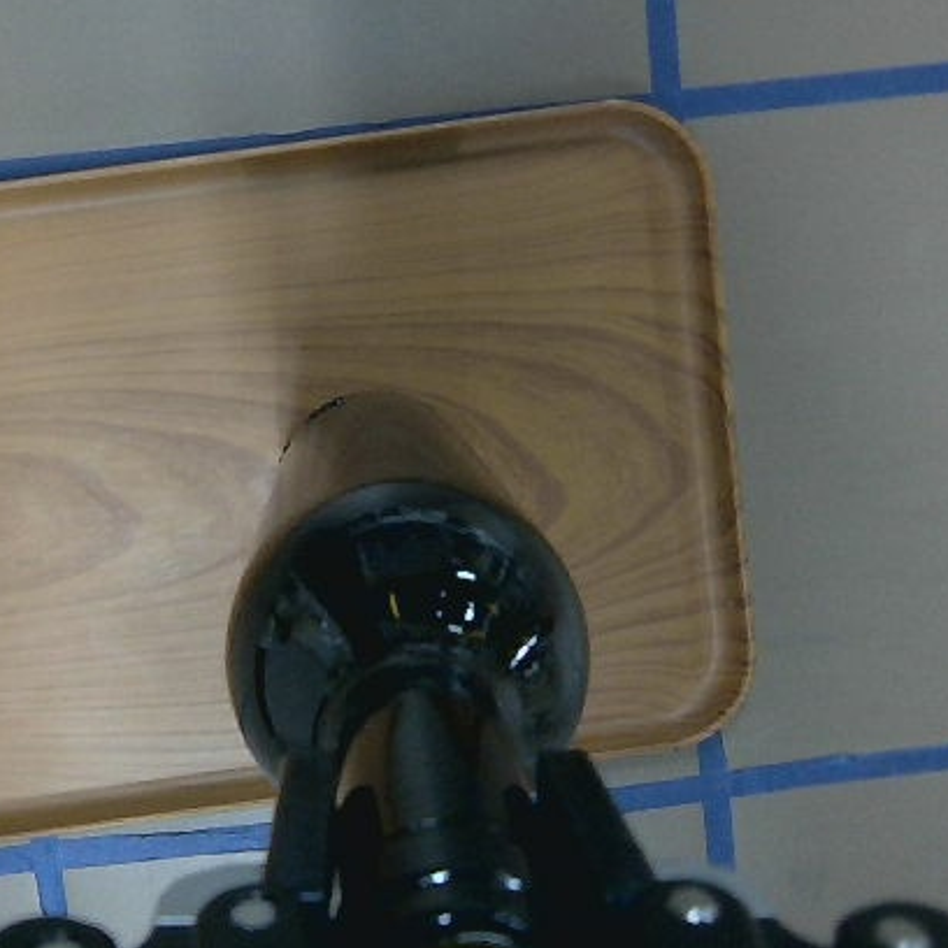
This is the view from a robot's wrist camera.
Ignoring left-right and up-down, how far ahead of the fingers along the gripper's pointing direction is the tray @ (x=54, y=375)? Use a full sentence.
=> The approach depth from the fingertips to the tray is about 21.2 centimeters.
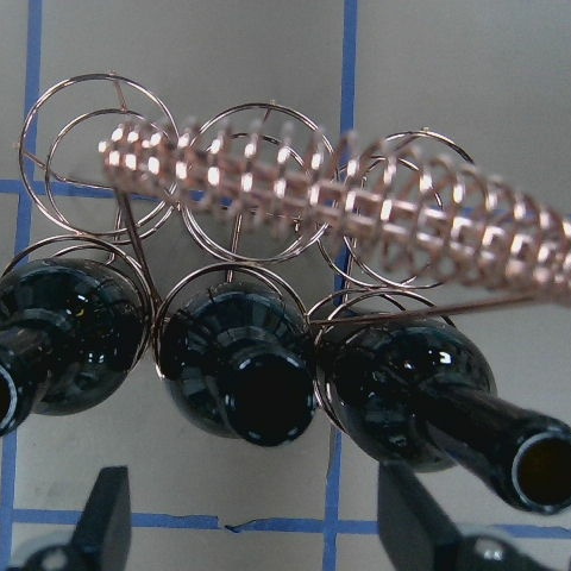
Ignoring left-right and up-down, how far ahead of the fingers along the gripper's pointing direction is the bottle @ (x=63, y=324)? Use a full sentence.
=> The approach depth from the fingertips to the bottle @ (x=63, y=324) is about 5.2 centimeters.
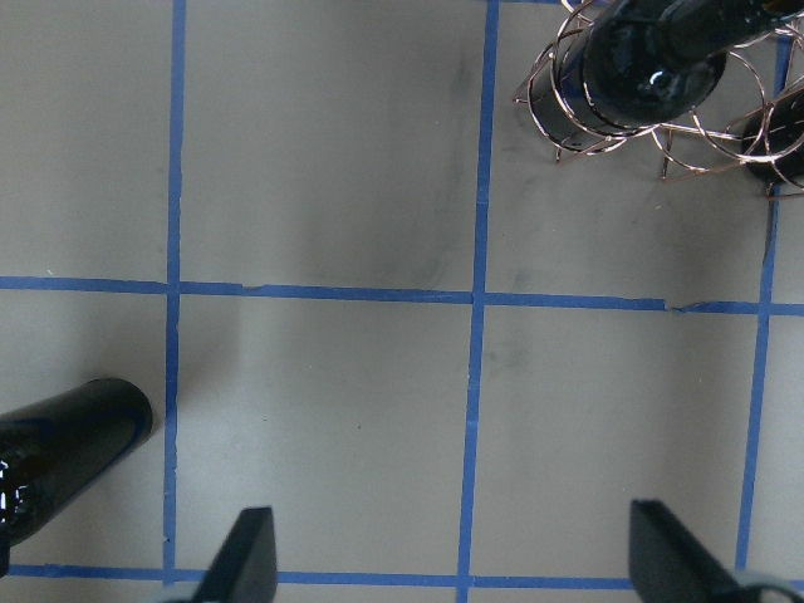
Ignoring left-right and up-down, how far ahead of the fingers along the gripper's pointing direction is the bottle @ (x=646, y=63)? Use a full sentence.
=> The approach depth from the fingertips to the bottle @ (x=646, y=63) is about 14.2 centimeters.
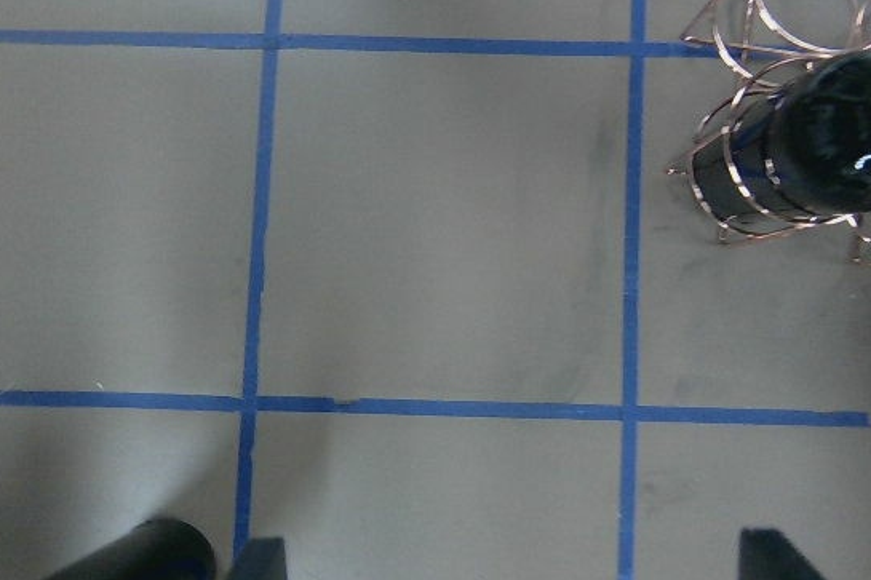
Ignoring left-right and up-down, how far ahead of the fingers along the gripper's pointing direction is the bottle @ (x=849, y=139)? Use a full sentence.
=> The approach depth from the fingertips to the bottle @ (x=849, y=139) is about 15.1 centimeters.
